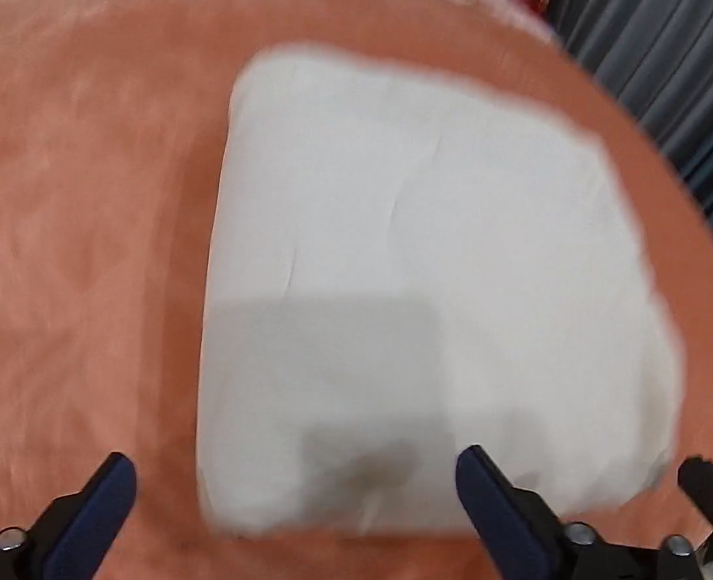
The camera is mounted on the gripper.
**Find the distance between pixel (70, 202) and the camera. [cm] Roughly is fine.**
23 cm

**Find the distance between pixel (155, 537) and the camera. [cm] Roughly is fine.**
15 cm

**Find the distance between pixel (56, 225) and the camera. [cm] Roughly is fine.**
22 cm

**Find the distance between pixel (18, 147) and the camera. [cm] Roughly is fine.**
25 cm

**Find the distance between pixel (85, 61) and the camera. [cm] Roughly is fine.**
34 cm

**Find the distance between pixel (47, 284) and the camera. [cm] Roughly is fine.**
20 cm

